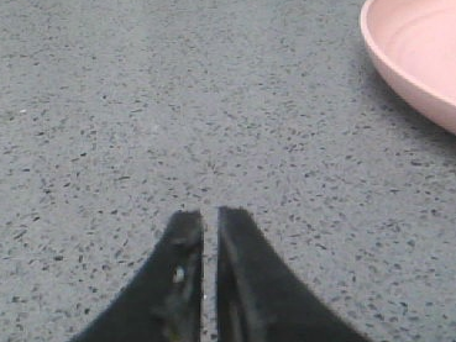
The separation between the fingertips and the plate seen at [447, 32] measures 9.6 inches.
